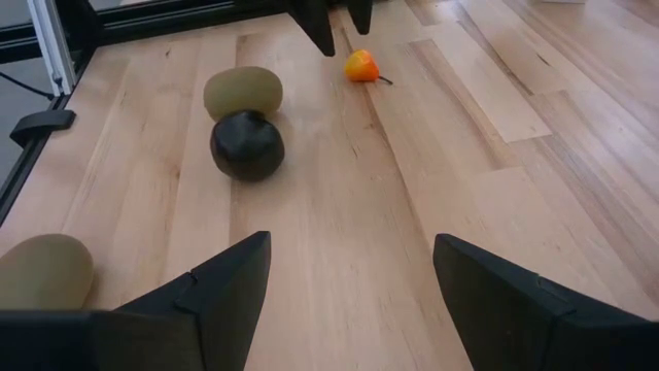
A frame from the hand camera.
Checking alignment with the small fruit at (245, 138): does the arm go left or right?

Confirmed: left.

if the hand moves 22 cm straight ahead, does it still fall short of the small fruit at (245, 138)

Nope.

